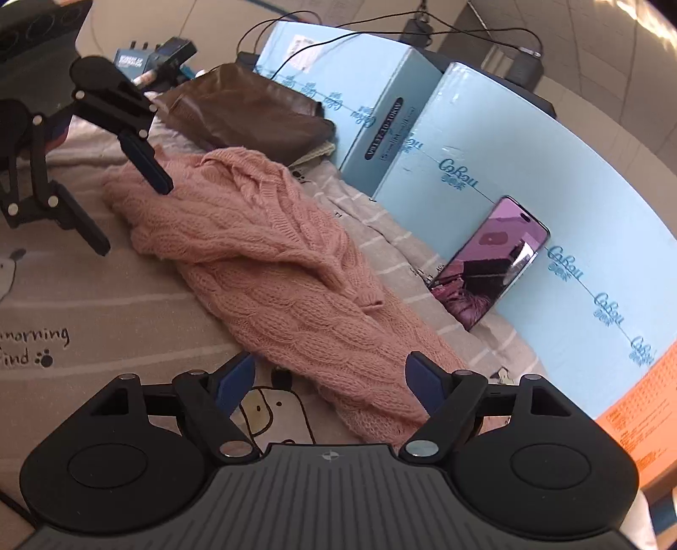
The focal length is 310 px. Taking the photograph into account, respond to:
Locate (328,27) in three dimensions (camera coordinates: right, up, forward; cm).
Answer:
(0.2, 49.5, 46.9)

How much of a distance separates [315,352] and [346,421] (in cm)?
4.5

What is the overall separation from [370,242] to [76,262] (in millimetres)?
308

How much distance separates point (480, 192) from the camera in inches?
13.54

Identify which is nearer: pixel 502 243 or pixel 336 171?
pixel 502 243

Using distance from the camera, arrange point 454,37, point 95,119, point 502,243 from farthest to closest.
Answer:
point 454,37
point 502,243
point 95,119

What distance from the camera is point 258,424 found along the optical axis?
15.1 centimetres

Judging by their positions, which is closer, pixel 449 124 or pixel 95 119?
pixel 95 119

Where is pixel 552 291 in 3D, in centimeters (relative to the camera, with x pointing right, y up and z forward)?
(27.2, -1.2, 31.3)

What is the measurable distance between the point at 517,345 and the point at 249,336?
31.7cm

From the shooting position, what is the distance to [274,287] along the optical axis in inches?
7.45

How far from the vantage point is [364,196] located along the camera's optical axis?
1.422 ft

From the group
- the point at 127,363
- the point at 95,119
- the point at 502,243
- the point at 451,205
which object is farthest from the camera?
the point at 451,205

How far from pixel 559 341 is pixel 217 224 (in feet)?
1.310

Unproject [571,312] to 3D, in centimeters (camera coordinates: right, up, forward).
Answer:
(29.9, -3.7, 30.1)

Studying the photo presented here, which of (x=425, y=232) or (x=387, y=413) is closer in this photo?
(x=387, y=413)

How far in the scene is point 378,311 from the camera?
0.864 ft

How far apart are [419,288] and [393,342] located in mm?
169

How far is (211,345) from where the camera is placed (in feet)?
0.571

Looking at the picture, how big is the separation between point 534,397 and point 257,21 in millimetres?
2376

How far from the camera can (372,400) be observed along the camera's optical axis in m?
0.159

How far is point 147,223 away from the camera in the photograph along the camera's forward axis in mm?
186

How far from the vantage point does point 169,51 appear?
434 mm
